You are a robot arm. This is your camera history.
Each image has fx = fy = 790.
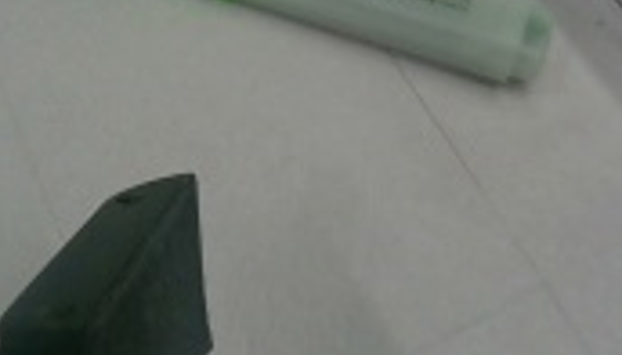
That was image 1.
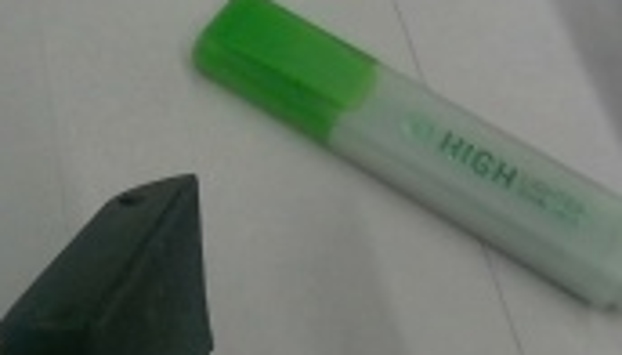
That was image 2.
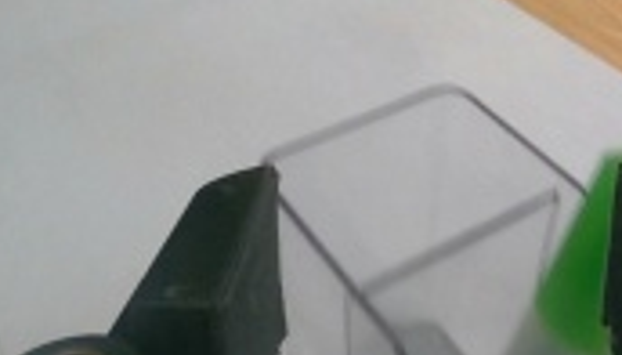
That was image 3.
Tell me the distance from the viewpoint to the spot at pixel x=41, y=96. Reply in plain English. Its depth is about 37.9cm.
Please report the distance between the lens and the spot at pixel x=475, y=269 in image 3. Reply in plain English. Maybe 18.0cm.
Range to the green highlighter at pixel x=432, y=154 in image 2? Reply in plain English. Estimated at 18.1cm.
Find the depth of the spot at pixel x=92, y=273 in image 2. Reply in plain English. 7.7cm from the camera.
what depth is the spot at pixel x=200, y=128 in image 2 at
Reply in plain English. The depth is 19.2cm.
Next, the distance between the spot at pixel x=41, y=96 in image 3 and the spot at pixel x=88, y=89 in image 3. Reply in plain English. I'd say 2.1cm.
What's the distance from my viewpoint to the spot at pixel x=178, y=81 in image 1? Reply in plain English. 20.1cm.
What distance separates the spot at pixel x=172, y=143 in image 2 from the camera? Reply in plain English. Approximately 19.0cm.
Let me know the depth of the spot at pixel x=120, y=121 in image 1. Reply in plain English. Looks like 19.4cm.
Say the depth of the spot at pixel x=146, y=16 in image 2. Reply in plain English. Roughly 20.4cm from the viewpoint.
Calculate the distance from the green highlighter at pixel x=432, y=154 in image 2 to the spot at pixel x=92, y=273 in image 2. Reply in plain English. About 11.6cm apart.
